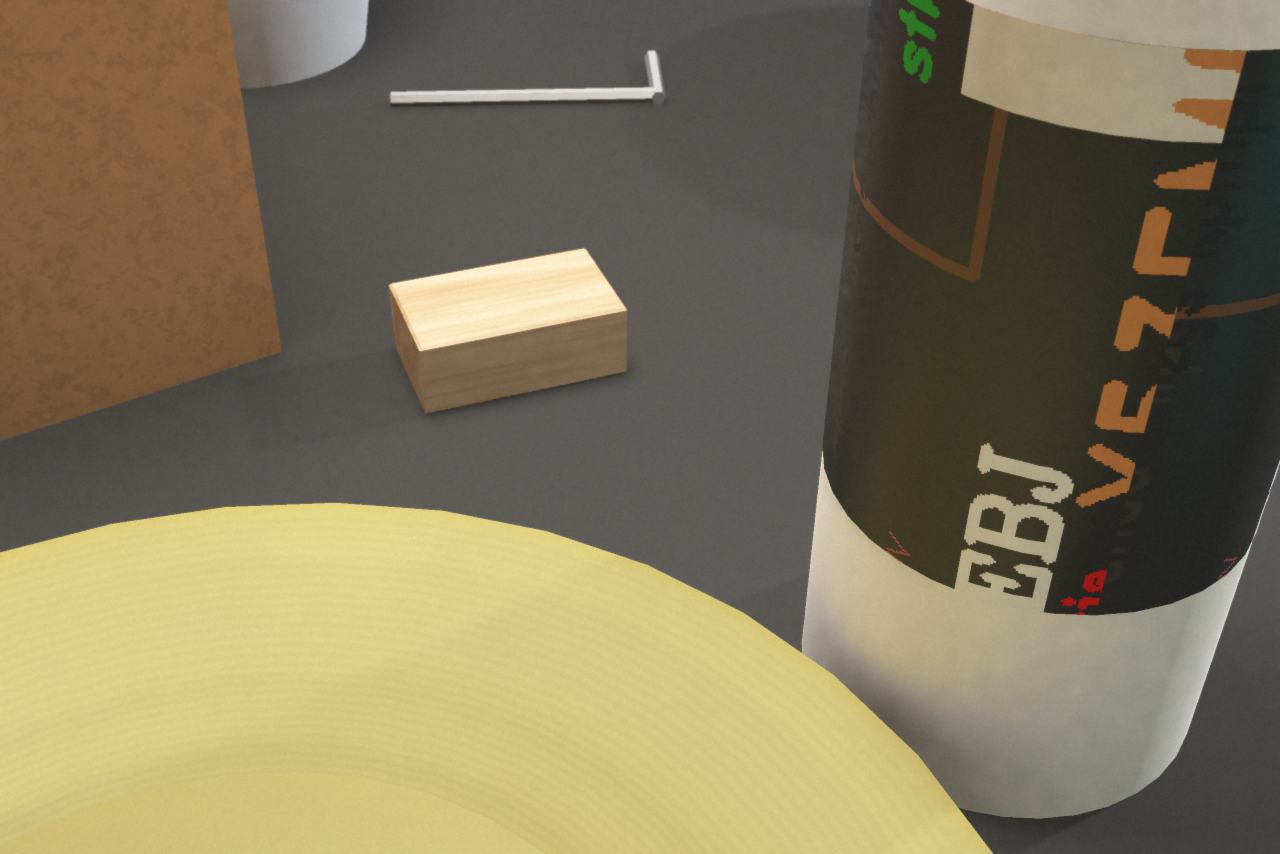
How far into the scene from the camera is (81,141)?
26.0cm

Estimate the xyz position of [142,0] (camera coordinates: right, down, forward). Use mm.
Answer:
(-83, -71, 253)

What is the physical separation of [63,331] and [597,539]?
0.105 metres

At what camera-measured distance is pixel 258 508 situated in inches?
9.43

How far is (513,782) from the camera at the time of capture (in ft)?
0.695

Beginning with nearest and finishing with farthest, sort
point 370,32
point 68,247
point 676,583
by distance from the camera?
point 676,583 → point 68,247 → point 370,32

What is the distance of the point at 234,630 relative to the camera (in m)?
0.227

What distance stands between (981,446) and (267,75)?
276 millimetres

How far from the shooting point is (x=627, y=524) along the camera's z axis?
0.869ft

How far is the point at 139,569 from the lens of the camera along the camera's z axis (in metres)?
0.231

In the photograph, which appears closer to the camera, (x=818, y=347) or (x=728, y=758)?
(x=728, y=758)

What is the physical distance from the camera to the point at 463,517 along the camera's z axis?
239mm

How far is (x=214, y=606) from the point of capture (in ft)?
0.750

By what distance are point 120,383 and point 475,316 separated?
0.225 feet

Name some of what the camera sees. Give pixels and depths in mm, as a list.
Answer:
- block (508, 329): 285 mm

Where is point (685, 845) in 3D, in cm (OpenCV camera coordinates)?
(0.6, 5.5, 20.0)

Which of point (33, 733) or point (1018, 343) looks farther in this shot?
point (33, 733)

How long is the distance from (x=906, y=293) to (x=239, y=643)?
0.112 meters
